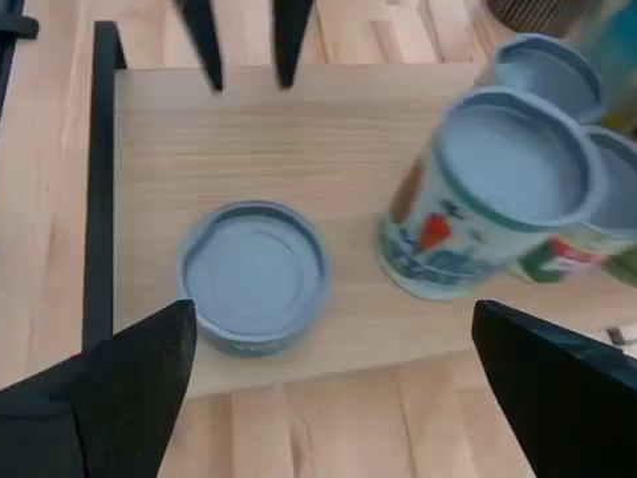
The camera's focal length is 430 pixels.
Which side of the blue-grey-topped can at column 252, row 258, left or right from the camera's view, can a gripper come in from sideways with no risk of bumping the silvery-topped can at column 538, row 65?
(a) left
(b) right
(a)
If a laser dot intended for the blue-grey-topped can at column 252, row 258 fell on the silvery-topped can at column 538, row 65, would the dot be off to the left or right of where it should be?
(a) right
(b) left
(a)
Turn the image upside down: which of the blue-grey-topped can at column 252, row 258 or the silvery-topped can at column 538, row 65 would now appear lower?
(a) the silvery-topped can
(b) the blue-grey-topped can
(a)
